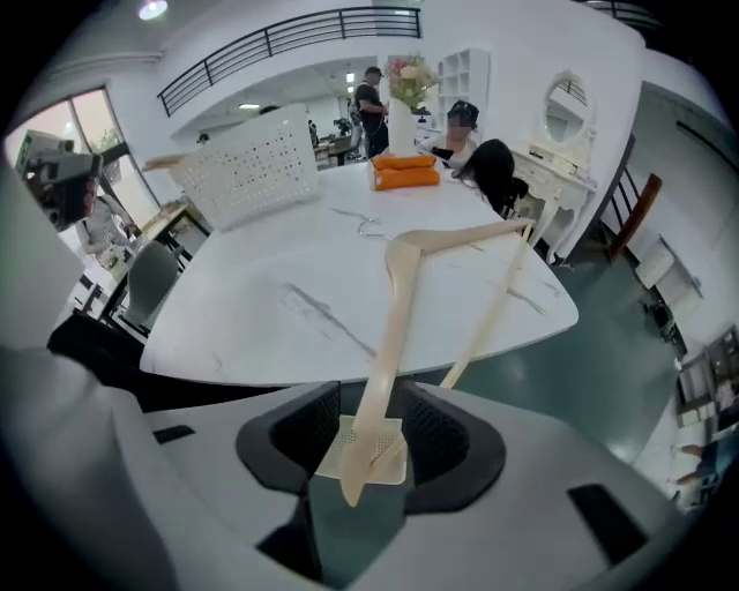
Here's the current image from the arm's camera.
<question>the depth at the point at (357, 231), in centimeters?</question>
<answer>Approximately 26.9 centimeters.</answer>
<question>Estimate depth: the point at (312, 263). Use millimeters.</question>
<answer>About 235 millimeters.</answer>
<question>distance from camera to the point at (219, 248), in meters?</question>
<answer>0.323 meters, roughly.</answer>
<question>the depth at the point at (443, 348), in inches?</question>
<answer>The depth is 5.8 inches.</answer>
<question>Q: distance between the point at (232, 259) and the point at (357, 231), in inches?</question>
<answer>It comes to 9.8 inches.</answer>
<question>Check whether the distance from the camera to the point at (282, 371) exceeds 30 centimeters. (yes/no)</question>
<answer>No.</answer>
